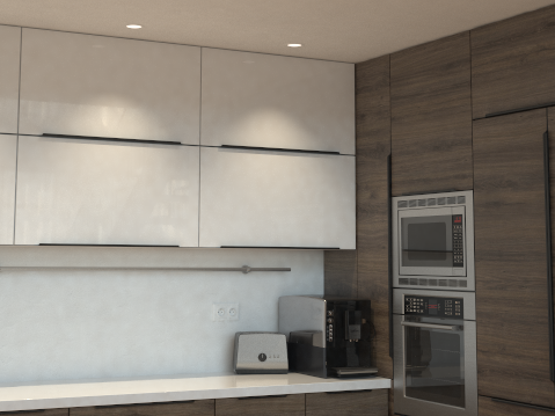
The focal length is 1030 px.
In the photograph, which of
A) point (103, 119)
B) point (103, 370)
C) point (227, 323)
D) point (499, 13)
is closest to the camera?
point (499, 13)

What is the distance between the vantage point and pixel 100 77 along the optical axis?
15.0 feet

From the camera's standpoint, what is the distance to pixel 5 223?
4.33 meters

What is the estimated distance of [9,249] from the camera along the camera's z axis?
4657 millimetres

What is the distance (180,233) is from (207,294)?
1.71 ft

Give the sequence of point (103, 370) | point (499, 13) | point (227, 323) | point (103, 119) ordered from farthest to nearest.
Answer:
point (227, 323) → point (103, 370) → point (103, 119) → point (499, 13)

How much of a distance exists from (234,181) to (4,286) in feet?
3.80

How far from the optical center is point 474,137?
4398 millimetres

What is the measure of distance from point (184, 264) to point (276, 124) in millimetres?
822

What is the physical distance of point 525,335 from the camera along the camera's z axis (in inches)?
162

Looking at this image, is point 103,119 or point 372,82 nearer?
point 103,119

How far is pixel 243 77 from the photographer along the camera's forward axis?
16.1 feet

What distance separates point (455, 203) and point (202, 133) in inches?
47.5

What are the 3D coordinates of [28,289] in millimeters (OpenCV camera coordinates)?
(-1135, 368, 4691)

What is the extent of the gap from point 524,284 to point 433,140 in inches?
33.1

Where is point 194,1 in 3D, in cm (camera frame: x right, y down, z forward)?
(-33, -81, 397)

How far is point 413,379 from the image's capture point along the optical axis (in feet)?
20.6

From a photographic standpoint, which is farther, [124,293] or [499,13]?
[124,293]

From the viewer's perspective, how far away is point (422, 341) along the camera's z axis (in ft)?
20.7

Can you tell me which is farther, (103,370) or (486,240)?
(103,370)

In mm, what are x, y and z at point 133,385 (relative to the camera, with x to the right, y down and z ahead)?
(-631, 774, 4560)

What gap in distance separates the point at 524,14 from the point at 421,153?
0.86 meters

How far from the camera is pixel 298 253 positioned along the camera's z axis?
5.38 metres
